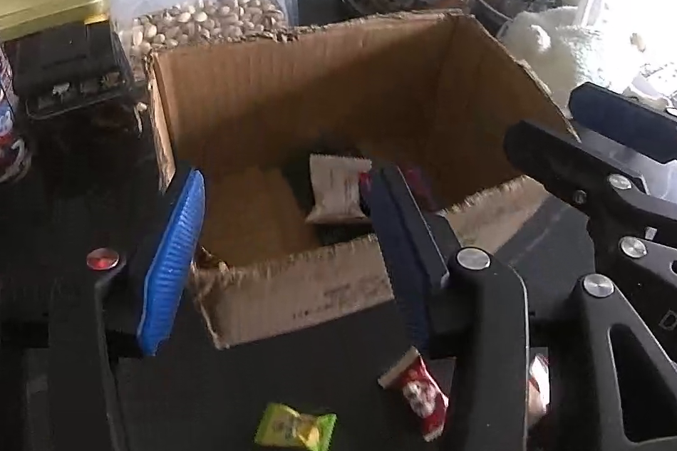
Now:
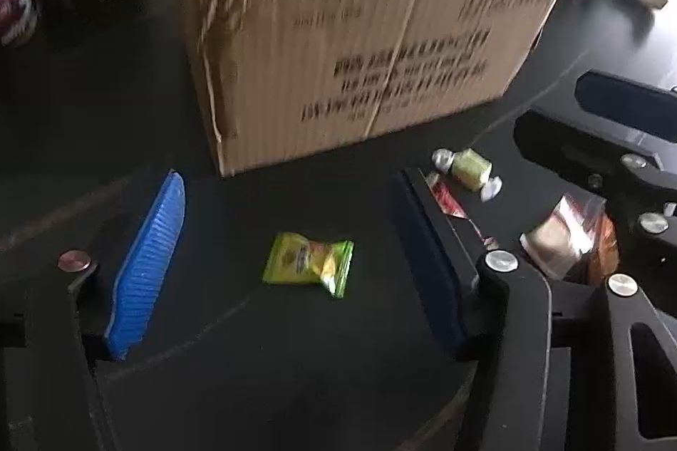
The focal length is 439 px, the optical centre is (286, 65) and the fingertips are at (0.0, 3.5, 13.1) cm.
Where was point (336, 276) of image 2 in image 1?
[319, 442]
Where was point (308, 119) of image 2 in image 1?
[298, 317]
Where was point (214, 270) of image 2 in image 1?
[211, 432]
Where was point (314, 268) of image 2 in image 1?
[300, 437]
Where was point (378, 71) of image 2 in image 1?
[365, 285]
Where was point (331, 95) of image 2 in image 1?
[320, 304]
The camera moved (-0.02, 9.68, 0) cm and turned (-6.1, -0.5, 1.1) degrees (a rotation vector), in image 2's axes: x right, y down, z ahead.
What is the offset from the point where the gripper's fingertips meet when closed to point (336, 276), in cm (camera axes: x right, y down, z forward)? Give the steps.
Same point in image 1: (319, 442)
Lens distortion: too large to triangulate
Depth ~ 22.3 cm
Right of the camera ~ 2.8 cm
Down from the camera ~ 11.8 cm
Offset = (right, down, depth) - fingertips = (2.8, 11.8, 22.3) - (0.0, 3.5, 13.1) = (2.8, 8.3, 9.2) cm
If I closed now, would that point be between the fingertips? no
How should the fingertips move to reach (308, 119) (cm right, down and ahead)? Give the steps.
Same point in image 1: (298, 317)
Lens distortion: too large to triangulate
Depth ~ 25.2 cm
Right of the camera = (x - centre x) * depth / focal length = (308 - 286) * 25.2 / 439 = 1.3 cm
Down from the camera = (y - centre y) * depth / focal length = (119 - 65) * 25.2 / 439 = 3.1 cm
Offset = (right, down, depth) - fingertips = (1.3, 3.1, 25.2) - (0.0, 3.5, 13.1) = (1.3, -0.4, 12.1) cm
If I closed now, would that point be between the fingertips? no
